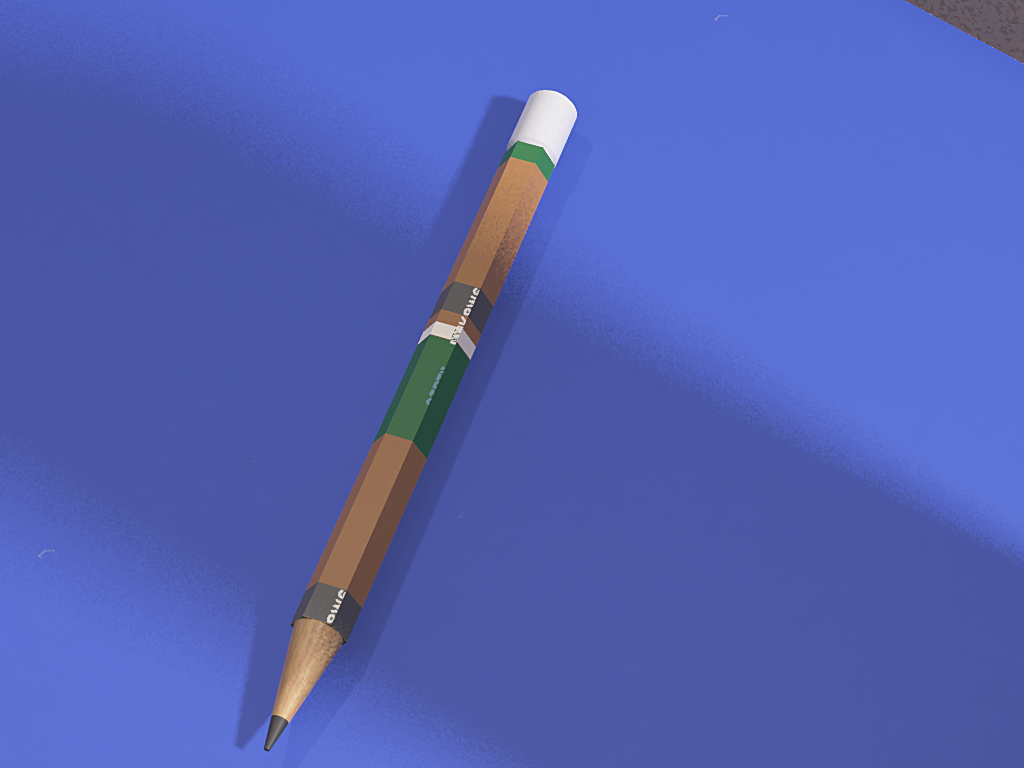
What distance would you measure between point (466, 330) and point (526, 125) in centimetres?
4.7

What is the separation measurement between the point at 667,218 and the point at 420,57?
0.060m

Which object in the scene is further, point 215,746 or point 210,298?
point 210,298

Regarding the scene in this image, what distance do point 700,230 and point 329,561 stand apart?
99mm

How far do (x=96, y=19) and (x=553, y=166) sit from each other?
0.097 meters

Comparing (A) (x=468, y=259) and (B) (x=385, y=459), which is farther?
(A) (x=468, y=259)

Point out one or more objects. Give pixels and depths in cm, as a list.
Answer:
- pencil [420, 404]: 39.0 cm

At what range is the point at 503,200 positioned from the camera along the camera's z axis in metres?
0.416

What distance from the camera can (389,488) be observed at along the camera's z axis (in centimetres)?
38.1

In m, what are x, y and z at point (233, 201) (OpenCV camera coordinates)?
(-0.051, -0.033, 0.427)

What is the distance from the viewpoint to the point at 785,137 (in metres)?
0.438

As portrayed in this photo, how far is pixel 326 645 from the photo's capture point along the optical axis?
365mm

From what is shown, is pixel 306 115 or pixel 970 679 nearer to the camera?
pixel 970 679

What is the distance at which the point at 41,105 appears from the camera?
44.0cm

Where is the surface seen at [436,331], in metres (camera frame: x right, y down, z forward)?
(-0.013, -0.009, 0.399)

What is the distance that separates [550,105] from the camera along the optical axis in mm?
429

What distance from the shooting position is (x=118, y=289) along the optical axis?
1.362ft

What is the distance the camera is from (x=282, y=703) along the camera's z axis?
0.360 metres
